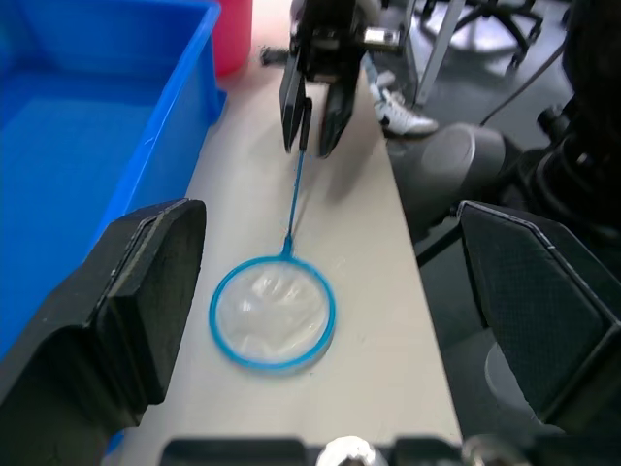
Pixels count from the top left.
How far does the surface at x=329, y=93 lie from the point of view of this shot? [cm] Leave out the unit. -> 26.6
What's the 3D distance the surface at x=94, y=168 to the surface at x=589, y=280? [cm] Leave out the unit. -> 28.6
Work out how far the surface at x=589, y=280 is from the camera's viewpoint. [cm] Leave out the unit. -> 6.2
